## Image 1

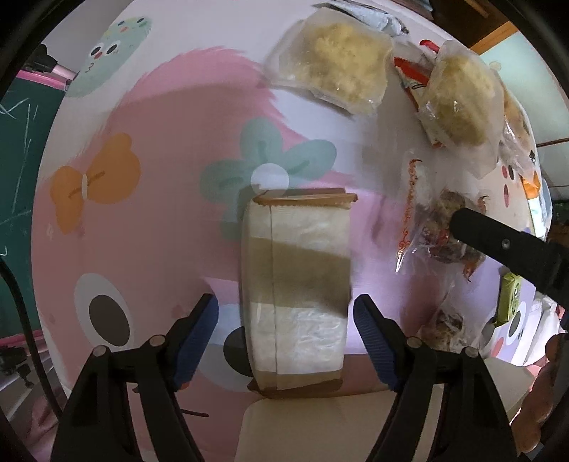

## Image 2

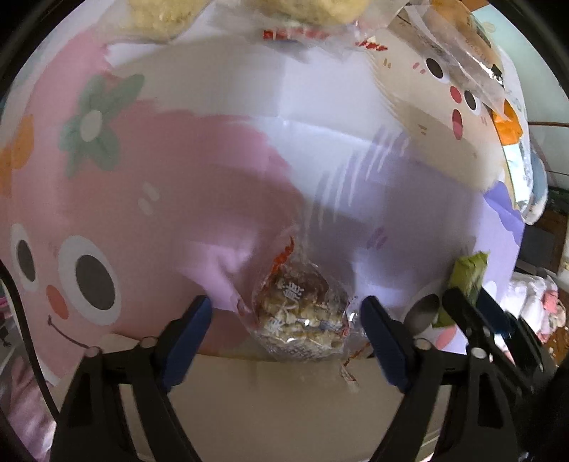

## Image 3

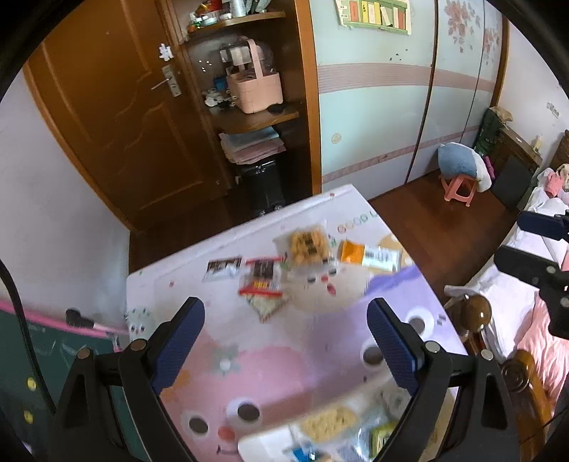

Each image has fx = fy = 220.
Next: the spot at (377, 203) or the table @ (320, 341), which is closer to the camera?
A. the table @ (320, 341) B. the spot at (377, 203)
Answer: A.
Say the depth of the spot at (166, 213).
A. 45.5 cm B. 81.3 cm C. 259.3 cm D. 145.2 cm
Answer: D.
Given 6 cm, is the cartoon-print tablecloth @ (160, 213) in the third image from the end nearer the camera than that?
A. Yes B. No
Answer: B.
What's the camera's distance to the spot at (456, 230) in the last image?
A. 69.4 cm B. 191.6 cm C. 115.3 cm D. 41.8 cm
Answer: C.
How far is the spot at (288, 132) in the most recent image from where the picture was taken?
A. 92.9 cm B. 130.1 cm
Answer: A.
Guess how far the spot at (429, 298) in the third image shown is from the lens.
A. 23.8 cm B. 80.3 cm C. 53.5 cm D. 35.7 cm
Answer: D.
